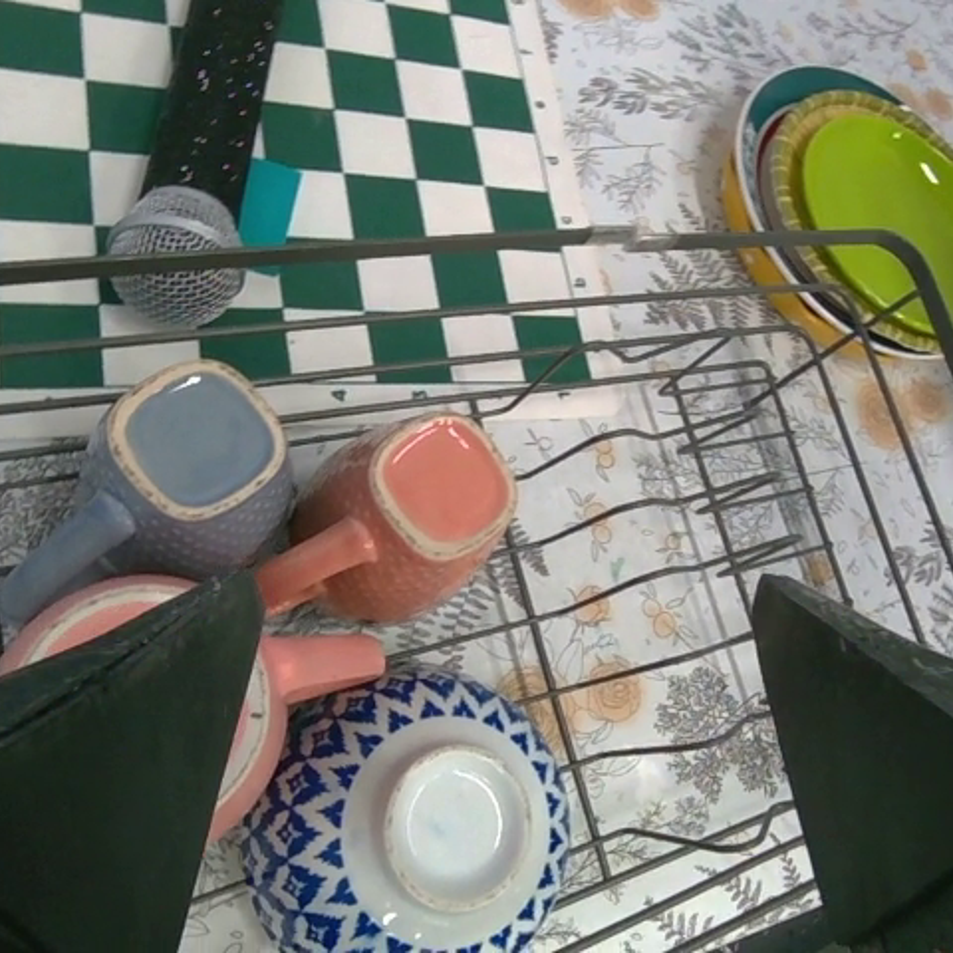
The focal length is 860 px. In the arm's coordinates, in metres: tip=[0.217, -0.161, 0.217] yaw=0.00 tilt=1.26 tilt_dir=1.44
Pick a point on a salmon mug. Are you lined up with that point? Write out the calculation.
Salmon mug: at (406, 505)
Spot straight below the gripper: (337, 686)
Error right in the picture ≈ 0.008 m
Error up in the picture ≈ 0.048 m
Picture right, in the arm's axes = (cos(yaw), sin(yaw)) = (cos(0.00), sin(0.00)) = (1.000, 0.000)
Picture up, in the arm's axes = (-sin(yaw), cos(yaw)) = (0.000, 1.000)
Move = error right × picture right + error up × picture up = 0.008 × (1.000, 0.000) + 0.048 × (0.000, 1.000) = (0.008, 0.048) m
Goal = tip + move = (0.217, -0.161) + (0.008, 0.048) = (0.225, -0.113) m
Length of the move = √(0.008² + 0.048²) = 0.049 m
Lined up (within 0.02 m)? 0.049 ≥ 0.02, so no
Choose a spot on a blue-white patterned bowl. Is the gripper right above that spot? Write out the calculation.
Blue-white patterned bowl: at (406, 824)
Spot straight below the gripper: (337, 686)
Error right in the picture ≈ 0.022 m
Error up in the picture ≈ -0.040 m
Picture right, in the arm's axes = (cos(yaw), sin(yaw)) = (cos(0.00), sin(0.00)) = (1.000, 0.000)
Picture up, in the arm's axes = (-sin(yaw), cos(yaw)) = (0.000, 1.000)
Move = error right × picture right + error up × picture up = 0.022 × (1.000, 0.000) + (-0.040) × (0.000, 1.000) = (0.022, -0.040) m
Goal = tip + move = (0.217, -0.161) + (0.022, -0.040) = (0.239, -0.201) m
Length of the move = √(0.022² + (-0.040)²) = 0.046 m
Lined up (within 0.02 m)? 0.046 ≥ 0.02, so no
